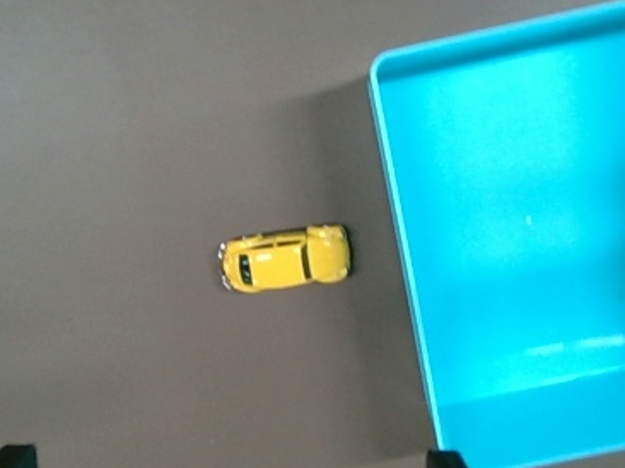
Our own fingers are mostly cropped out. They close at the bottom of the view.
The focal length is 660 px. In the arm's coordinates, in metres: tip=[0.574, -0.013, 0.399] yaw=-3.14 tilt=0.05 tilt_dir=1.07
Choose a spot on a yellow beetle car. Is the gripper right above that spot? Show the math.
Yellow beetle car: at (282, 260)
Where the gripper would land: (275, 220)
Offset right in the image ≈ 0.006 m
Offset up in the image ≈ -0.027 m
Image right, in the arm's axes = (cos(yaw), sin(yaw)) = (cos(-3.14), sin(-3.14)) = (-1.000, -0.002)
Image up, in the arm's axes = (-sin(yaw), cos(yaw)) = (0.002, -1.000)
Move = offset right · image right + offset up · image up = 0.006 · (-1.000, -0.002) + (-0.027) · (0.002, -1.000) = (-0.006, 0.027) m
Target = tip + move = (0.574, -0.013) + (-0.006, 0.027) = (0.568, 0.014) m
Distance to move = √((-0.006)² + 0.027²) = 0.028 m
Lined up (within 0.02 m)? 0.028 ≥ 0.02, so no
